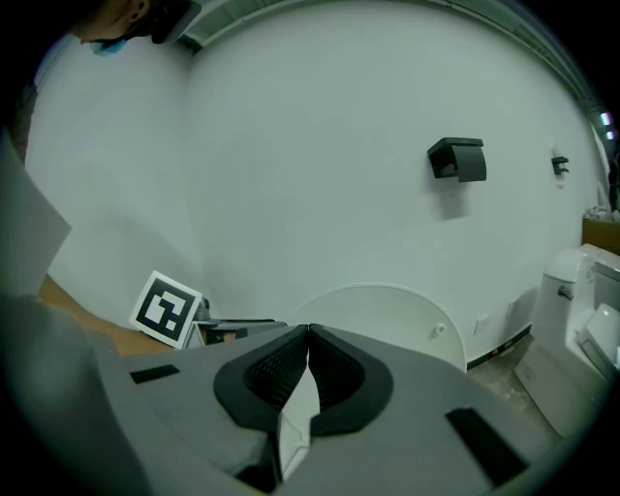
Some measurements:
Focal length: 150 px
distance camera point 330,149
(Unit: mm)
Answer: around 426 millimeters
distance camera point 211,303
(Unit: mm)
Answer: around 646 millimeters
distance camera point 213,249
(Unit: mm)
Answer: around 606 millimeters
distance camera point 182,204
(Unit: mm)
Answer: around 590 millimeters
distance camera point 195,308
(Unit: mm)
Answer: around 122 millimeters
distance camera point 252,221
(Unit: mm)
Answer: around 535 millimeters
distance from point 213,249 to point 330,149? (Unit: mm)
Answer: around 638 millimeters
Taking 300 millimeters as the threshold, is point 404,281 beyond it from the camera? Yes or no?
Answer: yes
